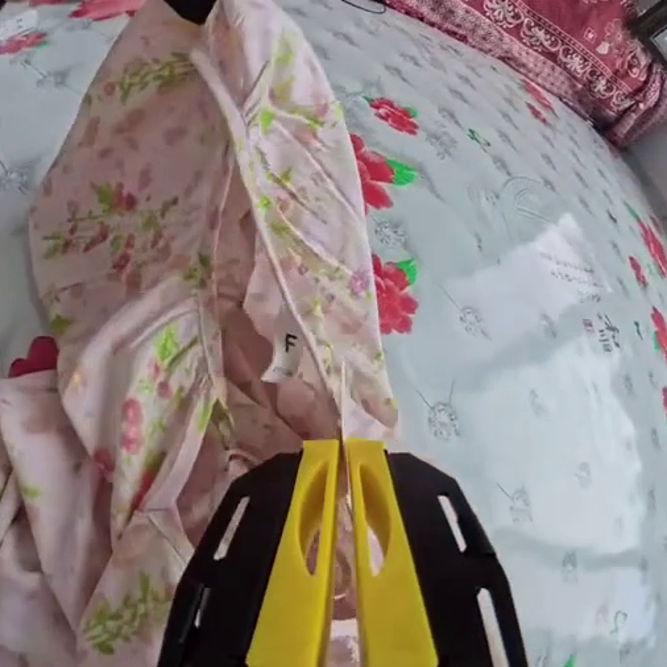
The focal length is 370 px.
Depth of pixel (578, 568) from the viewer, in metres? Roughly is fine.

about 0.31 m

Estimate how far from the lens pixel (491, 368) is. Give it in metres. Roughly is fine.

about 0.36 m

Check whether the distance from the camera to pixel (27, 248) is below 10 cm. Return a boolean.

false

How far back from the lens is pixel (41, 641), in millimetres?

about 103 mm

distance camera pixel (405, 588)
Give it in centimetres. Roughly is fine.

about 6 cm

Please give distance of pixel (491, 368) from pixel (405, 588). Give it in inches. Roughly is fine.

about 13 in

